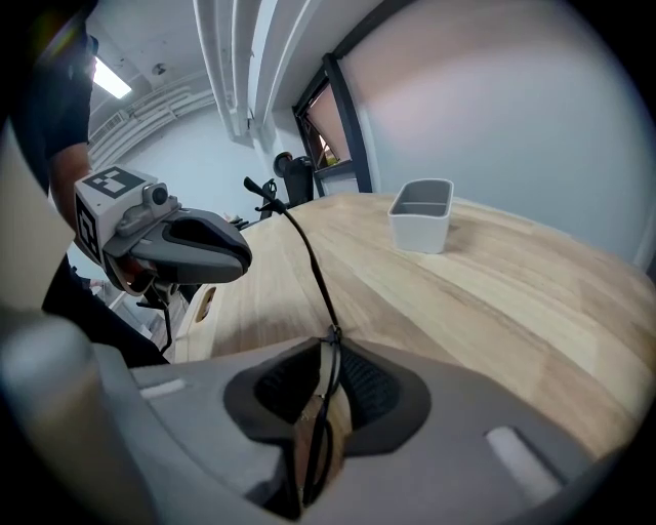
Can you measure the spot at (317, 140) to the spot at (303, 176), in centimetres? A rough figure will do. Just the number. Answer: 98
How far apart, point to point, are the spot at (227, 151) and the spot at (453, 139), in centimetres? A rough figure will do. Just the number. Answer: 295
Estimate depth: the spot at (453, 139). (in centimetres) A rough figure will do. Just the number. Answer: 50
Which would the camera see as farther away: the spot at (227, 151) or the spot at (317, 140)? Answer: spot at (227, 151)
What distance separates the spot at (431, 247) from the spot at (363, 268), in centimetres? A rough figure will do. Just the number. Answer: 11
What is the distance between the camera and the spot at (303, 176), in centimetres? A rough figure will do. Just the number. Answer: 107
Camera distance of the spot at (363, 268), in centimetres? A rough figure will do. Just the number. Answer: 24
